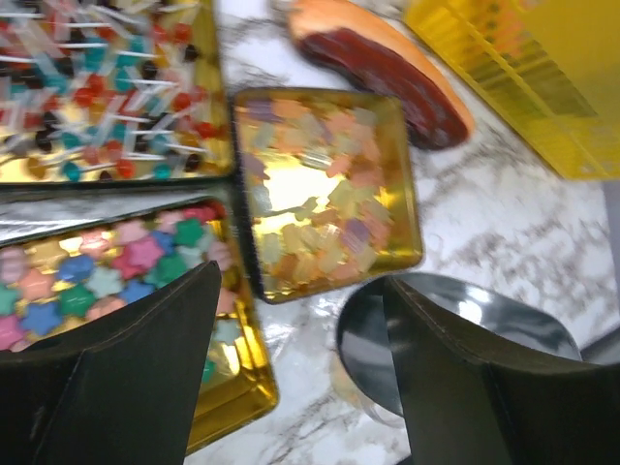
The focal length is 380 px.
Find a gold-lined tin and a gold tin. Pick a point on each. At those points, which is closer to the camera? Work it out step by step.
Gold-lined tin: pixel (294, 188), depth ≈ 35.7 cm
Gold tin: pixel (37, 171), depth ≈ 25.7 cm
Comparison: 25.7 < 35.7
Closer to the camera: gold tin
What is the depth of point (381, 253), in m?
0.400
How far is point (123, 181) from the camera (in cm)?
25.2
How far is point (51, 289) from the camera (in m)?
0.252
